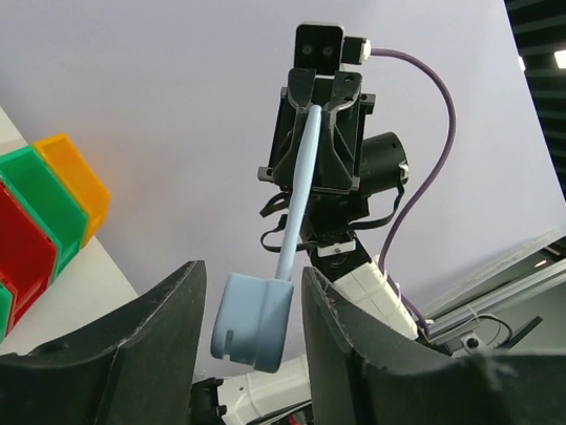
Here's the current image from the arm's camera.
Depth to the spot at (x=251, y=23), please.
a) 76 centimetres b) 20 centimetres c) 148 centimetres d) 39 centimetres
a)
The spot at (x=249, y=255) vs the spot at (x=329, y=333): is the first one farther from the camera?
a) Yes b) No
a)
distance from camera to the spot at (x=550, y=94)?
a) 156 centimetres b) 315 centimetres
b)
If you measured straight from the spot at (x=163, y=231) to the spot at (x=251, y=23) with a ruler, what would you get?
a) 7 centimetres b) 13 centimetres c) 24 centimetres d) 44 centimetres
d)
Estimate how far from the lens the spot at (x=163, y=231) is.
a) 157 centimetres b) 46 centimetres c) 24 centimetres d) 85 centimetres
d)
